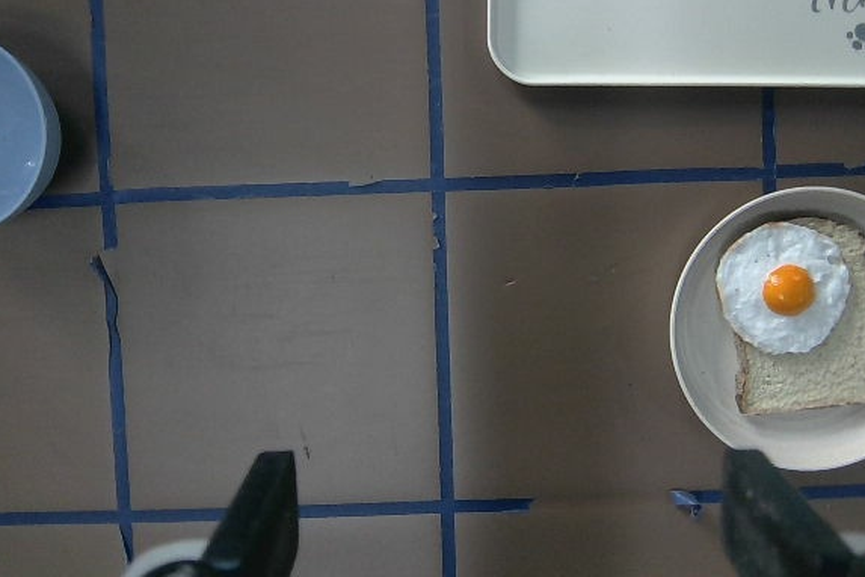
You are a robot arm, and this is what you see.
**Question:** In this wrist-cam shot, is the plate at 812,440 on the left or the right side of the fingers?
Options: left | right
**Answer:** right

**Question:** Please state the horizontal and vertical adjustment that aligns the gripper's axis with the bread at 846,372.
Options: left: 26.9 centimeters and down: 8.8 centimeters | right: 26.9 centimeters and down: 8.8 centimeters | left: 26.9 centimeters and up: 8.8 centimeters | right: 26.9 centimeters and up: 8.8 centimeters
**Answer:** right: 26.9 centimeters and down: 8.8 centimeters

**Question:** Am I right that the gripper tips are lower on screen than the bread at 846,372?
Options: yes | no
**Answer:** yes

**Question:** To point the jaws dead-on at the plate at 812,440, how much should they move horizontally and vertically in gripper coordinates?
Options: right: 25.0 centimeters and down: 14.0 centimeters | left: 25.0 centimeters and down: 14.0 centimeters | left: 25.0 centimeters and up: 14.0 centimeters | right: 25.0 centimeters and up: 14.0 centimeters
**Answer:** right: 25.0 centimeters and down: 14.0 centimeters

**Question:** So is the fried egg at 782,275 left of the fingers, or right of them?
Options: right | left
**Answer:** right

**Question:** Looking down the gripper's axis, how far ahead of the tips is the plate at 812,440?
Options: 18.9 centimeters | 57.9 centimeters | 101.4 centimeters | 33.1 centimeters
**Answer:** 33.1 centimeters

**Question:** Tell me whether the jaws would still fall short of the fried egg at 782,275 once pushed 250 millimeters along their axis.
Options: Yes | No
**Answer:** Yes

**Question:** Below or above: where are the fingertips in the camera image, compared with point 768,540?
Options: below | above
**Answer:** above

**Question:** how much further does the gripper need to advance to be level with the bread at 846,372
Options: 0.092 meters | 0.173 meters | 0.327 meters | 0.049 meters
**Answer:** 0.327 meters

